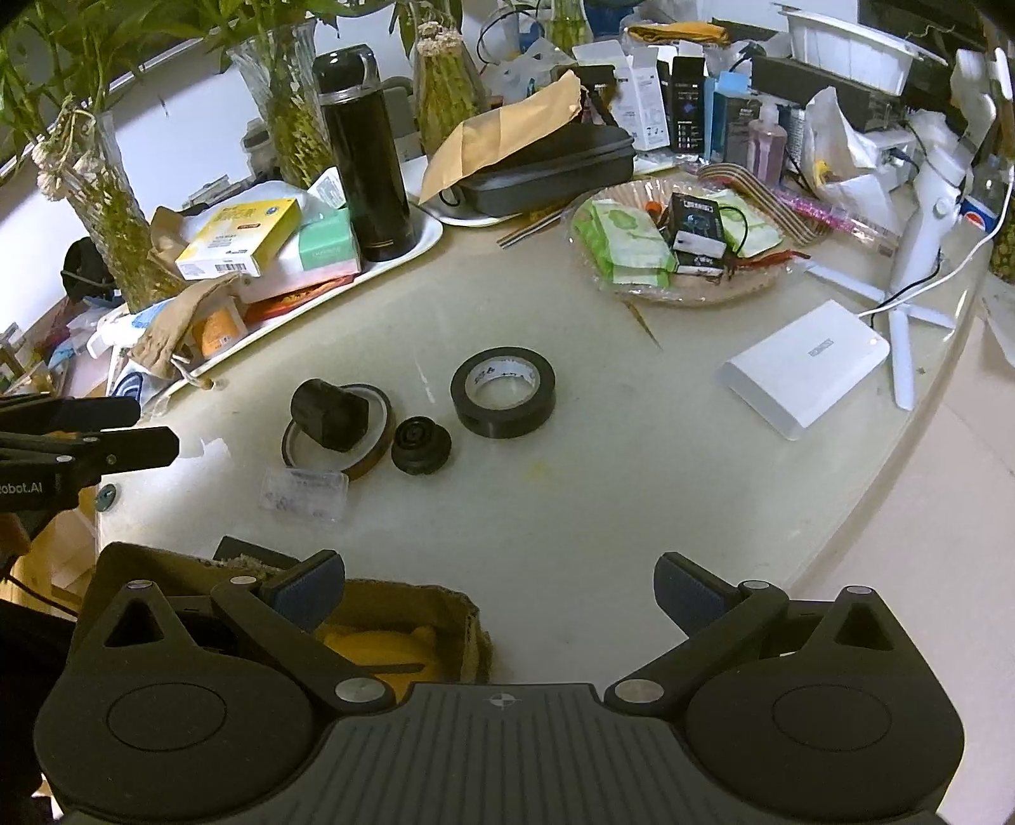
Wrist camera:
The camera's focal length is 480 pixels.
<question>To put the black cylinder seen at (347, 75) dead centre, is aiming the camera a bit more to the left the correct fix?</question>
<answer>Yes</answer>
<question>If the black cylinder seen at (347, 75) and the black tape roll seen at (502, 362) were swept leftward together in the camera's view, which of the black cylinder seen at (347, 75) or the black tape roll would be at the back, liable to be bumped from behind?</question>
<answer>The black tape roll</answer>
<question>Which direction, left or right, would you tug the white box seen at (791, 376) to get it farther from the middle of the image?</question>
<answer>Right</answer>
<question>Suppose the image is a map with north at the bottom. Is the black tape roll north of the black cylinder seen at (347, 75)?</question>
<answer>Yes</answer>
